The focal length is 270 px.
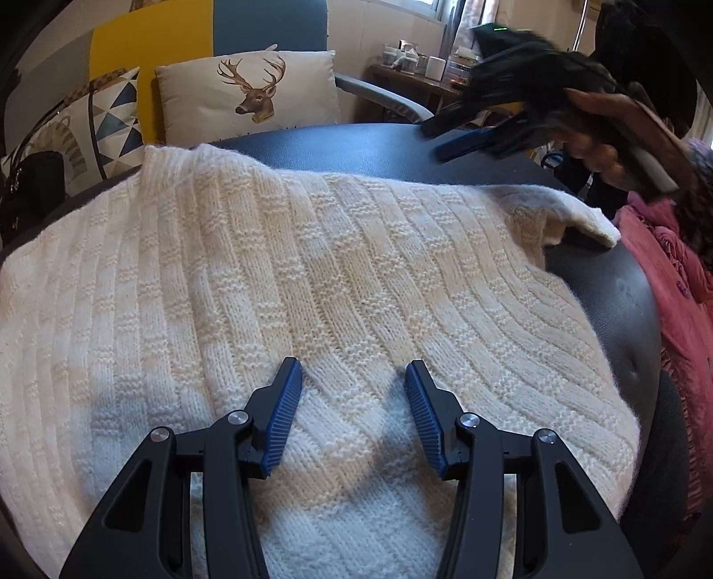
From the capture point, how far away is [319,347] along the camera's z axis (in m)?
0.123

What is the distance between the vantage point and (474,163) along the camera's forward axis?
1.098 feet

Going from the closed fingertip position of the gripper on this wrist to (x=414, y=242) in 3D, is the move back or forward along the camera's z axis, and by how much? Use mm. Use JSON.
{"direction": "forward", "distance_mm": 23}

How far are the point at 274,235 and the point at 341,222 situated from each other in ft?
0.122

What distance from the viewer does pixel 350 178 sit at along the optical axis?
15.7 centimetres

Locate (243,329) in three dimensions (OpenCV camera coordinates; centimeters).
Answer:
(-4.9, 1.4, 11.7)

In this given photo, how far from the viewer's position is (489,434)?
6.8 centimetres

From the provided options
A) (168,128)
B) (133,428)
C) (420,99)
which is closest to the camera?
(133,428)

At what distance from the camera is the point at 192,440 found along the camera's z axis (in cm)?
6.7

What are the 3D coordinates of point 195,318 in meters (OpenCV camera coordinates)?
(-0.075, 0.010, 0.117)

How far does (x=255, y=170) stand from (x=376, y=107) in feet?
4.189

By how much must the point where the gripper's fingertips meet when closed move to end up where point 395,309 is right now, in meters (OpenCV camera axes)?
(0.022, -0.029, 0.006)

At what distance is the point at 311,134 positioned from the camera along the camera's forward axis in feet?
0.976

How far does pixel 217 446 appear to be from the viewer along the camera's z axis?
6.3cm

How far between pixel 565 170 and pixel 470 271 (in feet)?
3.263

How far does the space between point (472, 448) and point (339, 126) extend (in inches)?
15.34

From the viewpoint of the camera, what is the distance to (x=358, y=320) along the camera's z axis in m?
0.131

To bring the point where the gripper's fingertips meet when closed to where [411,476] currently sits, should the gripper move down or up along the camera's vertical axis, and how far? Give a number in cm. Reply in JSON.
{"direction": "down", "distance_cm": 3.7}

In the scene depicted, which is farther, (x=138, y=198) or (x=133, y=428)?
(x=138, y=198)

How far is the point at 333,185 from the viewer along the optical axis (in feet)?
0.505

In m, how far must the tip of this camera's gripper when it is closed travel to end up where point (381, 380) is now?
0.019

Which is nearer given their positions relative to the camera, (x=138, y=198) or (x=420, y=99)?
(x=138, y=198)

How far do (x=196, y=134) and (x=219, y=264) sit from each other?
0.606m

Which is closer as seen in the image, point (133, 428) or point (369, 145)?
point (133, 428)

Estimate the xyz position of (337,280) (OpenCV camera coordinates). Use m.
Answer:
(-0.007, -0.009, 0.136)

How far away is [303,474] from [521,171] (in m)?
0.517

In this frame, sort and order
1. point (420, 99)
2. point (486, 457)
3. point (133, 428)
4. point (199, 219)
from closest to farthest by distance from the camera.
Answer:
point (486, 457), point (133, 428), point (199, 219), point (420, 99)
